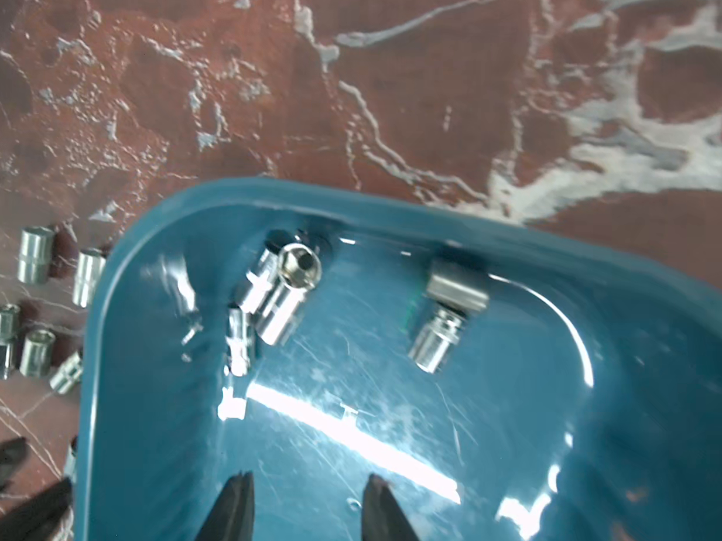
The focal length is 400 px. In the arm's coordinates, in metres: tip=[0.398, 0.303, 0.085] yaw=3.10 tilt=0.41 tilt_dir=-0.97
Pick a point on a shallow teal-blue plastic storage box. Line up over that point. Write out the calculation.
Shallow teal-blue plastic storage box: pixel (611, 465)
Going straight down, the gripper lands at: (347, 382)
Error right in the image: about 0.086 m
Error up in the image: about -0.010 m
Image right, in the arm's axes = (cos(yaw), sin(yaw)) = (cos(3.10), sin(3.10)) = (-0.999, 0.042)
Image up, in the arm's axes = (-sin(yaw), cos(yaw)) = (-0.042, -0.999)
Move = error right * image right + error up * image up = 0.086 * (-0.999, 0.042) + (-0.010) * (-0.042, -0.999) = (-0.085, 0.014) m
New position = tip + move = (0.398, 0.303) + (-0.085, 0.014) = (0.313, 0.317) m
Distance to move = sqrt((-0.085)^2 + 0.014^2) = 0.086 m
Lined up before the move (within 0.02 m)? 0.086 >= 0.02, so no
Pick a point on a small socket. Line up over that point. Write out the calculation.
Small socket: pixel (40, 338)
Going straight down, the gripper lands at: (347, 382)
Error right in the image: about -0.153 m
Error up in the image: about 0.004 m
Image right, in the arm's axes = (cos(yaw), sin(yaw)) = (cos(3.10), sin(3.10)) = (-0.999, 0.042)
Image up, in the arm's axes = (-sin(yaw), cos(yaw)) = (-0.042, -0.999)
Move = error right * image right + error up * image up = -0.153 * (-0.999, 0.042) + 0.004 * (-0.042, -0.999) = (0.153, -0.010) m
New position = tip + move = (0.398, 0.303) + (0.153, -0.010) = (0.551, 0.293) m
Distance to move = sqrt(0.153^2 + (-0.010)^2) = 0.153 m
Lined up before the move (within 0.02 m)? 0.153 >= 0.02, so no
